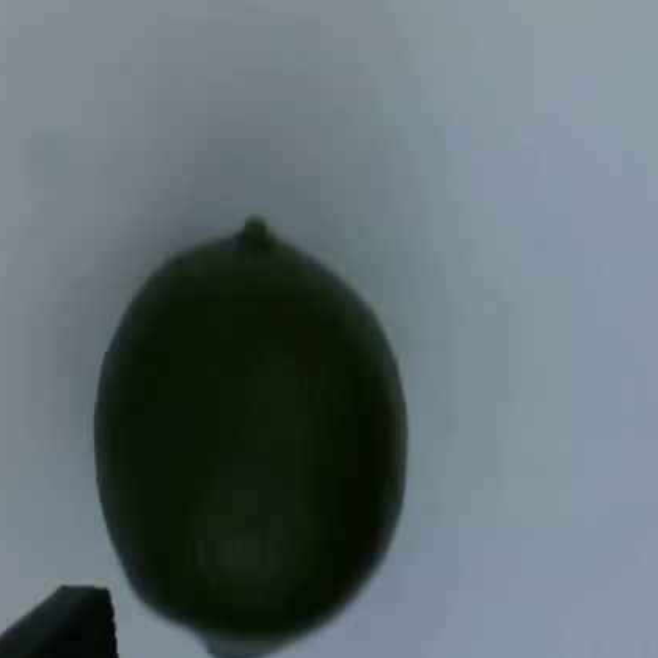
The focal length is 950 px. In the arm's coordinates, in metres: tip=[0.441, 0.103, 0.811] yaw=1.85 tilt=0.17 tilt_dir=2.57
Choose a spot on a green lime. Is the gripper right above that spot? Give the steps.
Green lime: at (248, 448)
Spot straight below the gripper: (367, 494)
Error right in the image ≈ -0.020 m
Error up in the image ≈ 0.011 m
Image right, in the arm's axes = (cos(yaw), sin(yaw)) = (cos(1.85), sin(1.85)) = (-0.276, 0.961)
Image up, in the arm's axes = (-sin(yaw), cos(yaw)) = (-0.961, -0.276)
Move = error right · image right + error up · image up = -0.020 · (-0.276, 0.961) + 0.011 · (-0.961, -0.276) = (-0.005, -0.022) m
Goal = tip + move = (0.441, 0.103) + (-0.005, -0.022) = (0.436, 0.081) m
Distance to move = √((-0.005)² + (-0.022)²) = 0.023 m
Lined up (within 0.02 m)? 0.023 ≥ 0.02, so no
